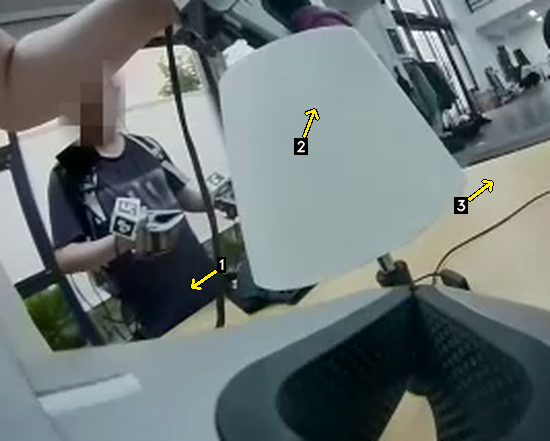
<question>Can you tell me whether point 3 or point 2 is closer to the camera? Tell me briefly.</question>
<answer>Going with point 2.</answer>
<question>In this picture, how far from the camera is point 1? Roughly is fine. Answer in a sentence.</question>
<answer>Point 1 sits about 1.04 meters away.</answer>
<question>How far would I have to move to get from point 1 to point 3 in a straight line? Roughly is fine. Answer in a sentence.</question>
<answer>I'd say 0.93 meters.</answer>
